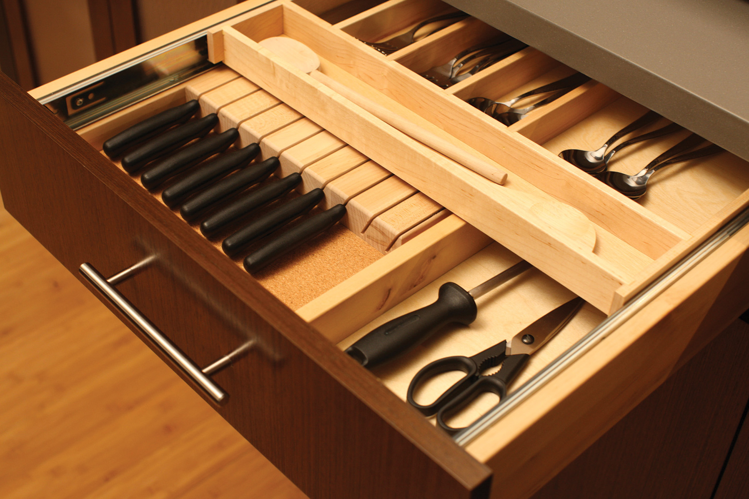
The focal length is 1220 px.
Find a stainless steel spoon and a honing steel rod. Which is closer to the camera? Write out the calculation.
Stainless steel spoon: at (654, 165), depth ~ 131.4 cm
Honing steel rod: at (425, 320), depth ~ 115.9 cm
Depths: 115.9 < 131.4
Closer: honing steel rod
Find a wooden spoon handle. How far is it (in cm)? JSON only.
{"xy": [416, 130], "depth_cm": 128.6}
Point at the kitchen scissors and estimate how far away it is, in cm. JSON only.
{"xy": [487, 362], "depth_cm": 115.2}
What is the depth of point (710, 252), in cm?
116.2
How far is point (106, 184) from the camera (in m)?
1.125
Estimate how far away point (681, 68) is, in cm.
124.4
